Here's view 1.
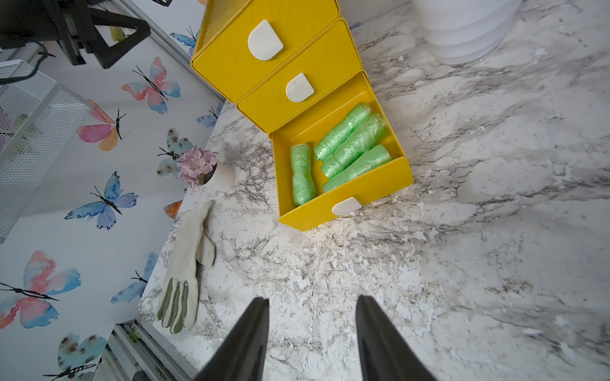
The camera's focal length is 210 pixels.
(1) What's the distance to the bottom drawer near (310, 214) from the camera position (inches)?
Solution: Approximately 12.1 in.
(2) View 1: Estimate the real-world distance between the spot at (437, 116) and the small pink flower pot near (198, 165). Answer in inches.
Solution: My estimate is 17.3 in.
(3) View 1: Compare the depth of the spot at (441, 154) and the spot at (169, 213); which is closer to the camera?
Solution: The spot at (441, 154).
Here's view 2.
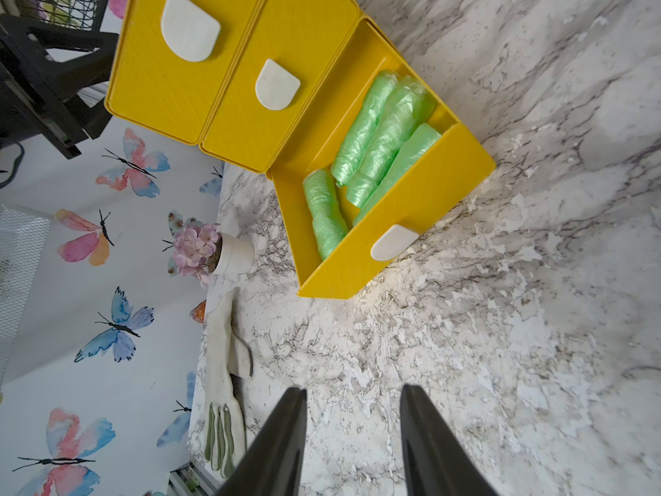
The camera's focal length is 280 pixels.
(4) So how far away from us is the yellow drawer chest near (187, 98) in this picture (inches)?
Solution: Its depth is about 9.9 in.
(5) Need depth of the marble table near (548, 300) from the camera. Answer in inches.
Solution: I'd estimate 6.6 in.
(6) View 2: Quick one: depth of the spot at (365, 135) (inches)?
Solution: 10.9 in, roughly.
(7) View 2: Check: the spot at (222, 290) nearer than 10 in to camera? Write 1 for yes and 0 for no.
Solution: 0
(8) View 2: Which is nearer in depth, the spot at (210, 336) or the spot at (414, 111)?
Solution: The spot at (414, 111) is the nearer one.
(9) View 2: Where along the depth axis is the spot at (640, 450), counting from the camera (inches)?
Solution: Estimated at 5.0 in.
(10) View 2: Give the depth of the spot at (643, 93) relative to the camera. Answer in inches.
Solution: It's roughly 5.8 in from the lens.
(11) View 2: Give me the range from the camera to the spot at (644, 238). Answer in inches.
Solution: The depth is 5.5 in.
